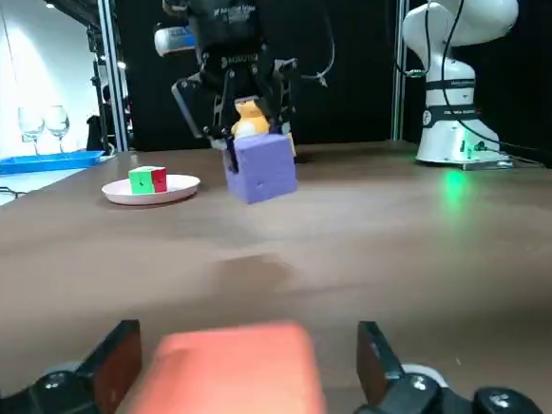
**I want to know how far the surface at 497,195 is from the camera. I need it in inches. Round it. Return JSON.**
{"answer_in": 25}

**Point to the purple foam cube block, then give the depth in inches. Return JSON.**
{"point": [261, 168], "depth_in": 13}

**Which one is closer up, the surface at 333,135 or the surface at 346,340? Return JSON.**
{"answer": "surface at 346,340"}

